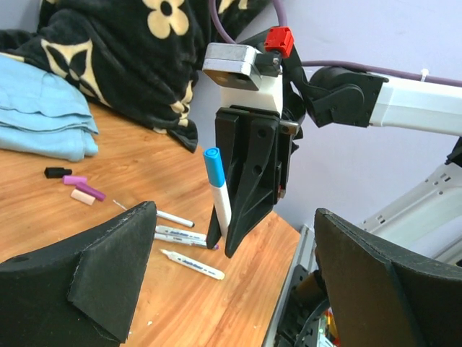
### By how much, and which way, is the pink cap at (68, 180) off to the side of the gripper, in m?
left by 0.243

### The pen at (178, 258), left of the hand or right of it?
left

### How far would the fingers have to move in a straight line to touch the blue-capped marker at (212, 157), in m? Leave out the unit.
0.062

### Report the distance the pink cap at (68, 180) lies ahead of the fingertips along the gripper's heading. Measure in m. Leave out the unit.
0.166

### How far does the pen at (178, 258) lie from the point of view of this shot, in m? Leave out the unit.
0.418

